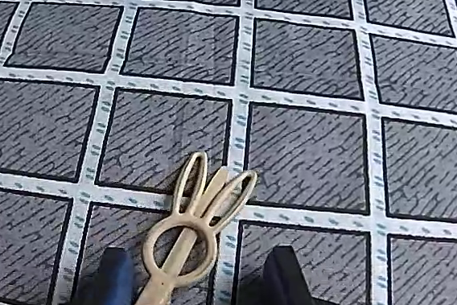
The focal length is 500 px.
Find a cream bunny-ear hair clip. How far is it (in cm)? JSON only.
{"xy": [201, 213], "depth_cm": 13.7}
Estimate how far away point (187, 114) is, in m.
0.154
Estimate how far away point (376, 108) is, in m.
0.154
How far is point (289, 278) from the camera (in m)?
0.102
